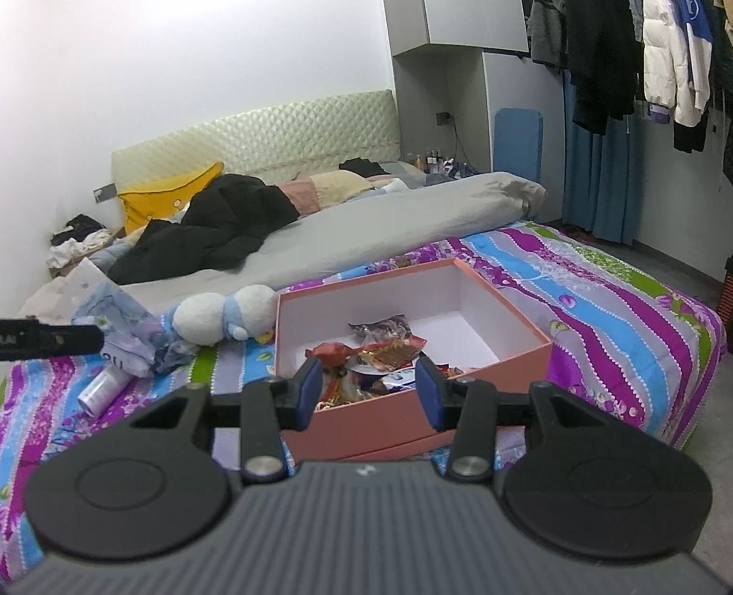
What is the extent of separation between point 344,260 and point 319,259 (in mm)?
62

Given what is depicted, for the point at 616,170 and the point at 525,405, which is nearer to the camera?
the point at 525,405

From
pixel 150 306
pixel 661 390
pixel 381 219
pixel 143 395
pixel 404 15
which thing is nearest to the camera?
pixel 661 390

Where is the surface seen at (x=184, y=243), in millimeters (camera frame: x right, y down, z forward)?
(-523, -151, 907)

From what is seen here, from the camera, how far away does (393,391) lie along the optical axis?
1.523 feet

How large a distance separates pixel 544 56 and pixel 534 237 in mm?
988

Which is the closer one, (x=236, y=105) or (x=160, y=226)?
(x=160, y=226)

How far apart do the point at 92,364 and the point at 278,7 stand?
6.991 feet

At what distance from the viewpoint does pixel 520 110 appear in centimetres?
157.2

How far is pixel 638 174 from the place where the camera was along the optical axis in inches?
66.51

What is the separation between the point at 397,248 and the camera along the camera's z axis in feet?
2.931

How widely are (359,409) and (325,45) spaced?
218.8 cm

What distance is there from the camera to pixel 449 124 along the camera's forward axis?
6.997 feet

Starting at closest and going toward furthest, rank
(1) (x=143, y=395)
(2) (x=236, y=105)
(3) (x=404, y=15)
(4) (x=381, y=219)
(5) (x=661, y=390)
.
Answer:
1. (5) (x=661, y=390)
2. (1) (x=143, y=395)
3. (4) (x=381, y=219)
4. (3) (x=404, y=15)
5. (2) (x=236, y=105)

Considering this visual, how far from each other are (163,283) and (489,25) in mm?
2077

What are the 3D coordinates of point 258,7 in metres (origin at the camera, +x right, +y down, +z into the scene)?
(-0.667, -1.744, 1.509)

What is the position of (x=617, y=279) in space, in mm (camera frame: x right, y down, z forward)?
(591, -36, 672)

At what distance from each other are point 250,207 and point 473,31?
159.6cm

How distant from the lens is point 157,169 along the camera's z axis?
66.34 inches

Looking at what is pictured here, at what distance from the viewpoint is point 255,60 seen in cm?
166.9

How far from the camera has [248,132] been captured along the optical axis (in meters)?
1.796

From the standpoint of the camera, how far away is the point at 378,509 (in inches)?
1.87

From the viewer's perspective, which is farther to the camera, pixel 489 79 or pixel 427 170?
pixel 427 170
